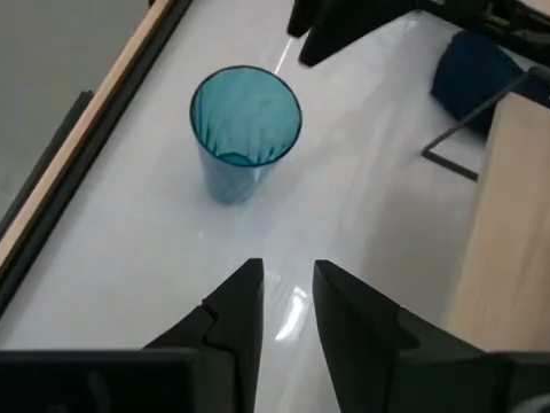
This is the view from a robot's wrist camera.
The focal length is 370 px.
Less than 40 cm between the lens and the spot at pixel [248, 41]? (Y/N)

N.

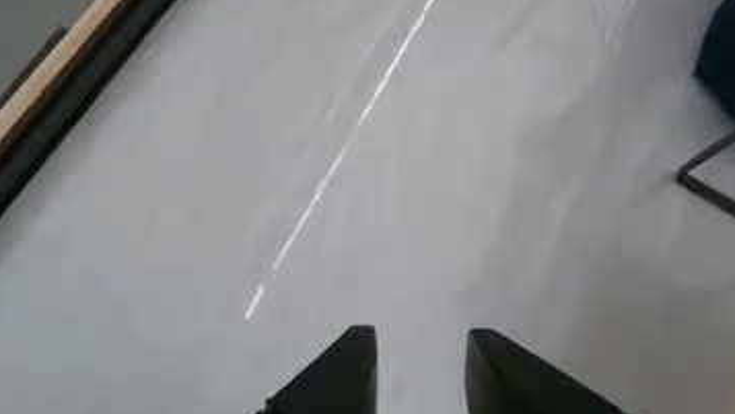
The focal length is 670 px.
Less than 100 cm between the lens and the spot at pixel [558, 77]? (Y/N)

Y.

